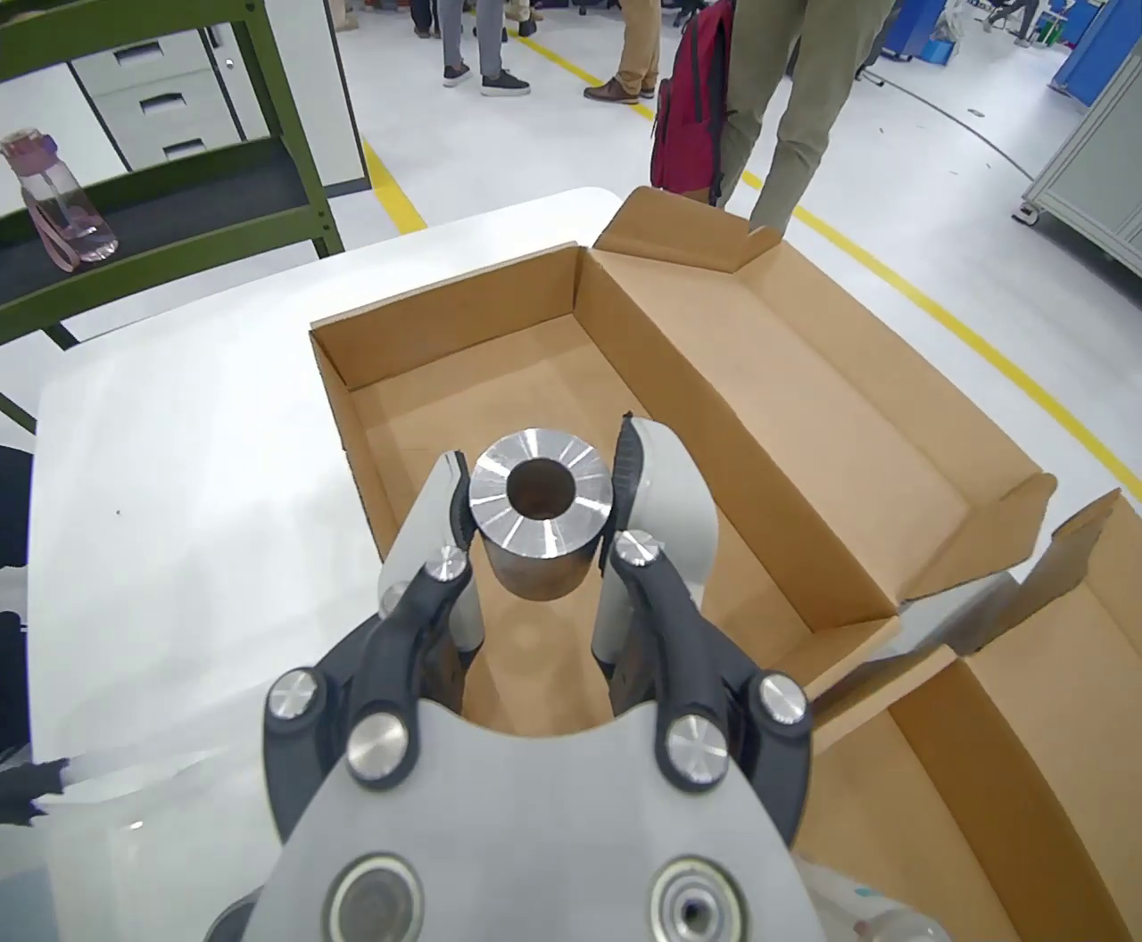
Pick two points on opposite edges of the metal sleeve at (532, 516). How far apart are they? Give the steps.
Actual size ~ 3.5 cm
Endpoints: (480, 532), (611, 493)
Size in pixels = sqrt((611 - 480)**2 + (532 - 493)**2) = 137 px
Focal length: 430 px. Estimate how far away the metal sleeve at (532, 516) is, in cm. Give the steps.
Distance = focal length * actual size / size in pixels = 430 * 3.5 / 137 = 11.0 cm
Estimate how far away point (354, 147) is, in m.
1.62
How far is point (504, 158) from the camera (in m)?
1.83
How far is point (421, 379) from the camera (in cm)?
34.5
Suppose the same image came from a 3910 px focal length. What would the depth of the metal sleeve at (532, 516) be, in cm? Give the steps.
Distance = focal length * actual size / size in pixels = 3910 * 3.5 / 137 = 99.9 cm
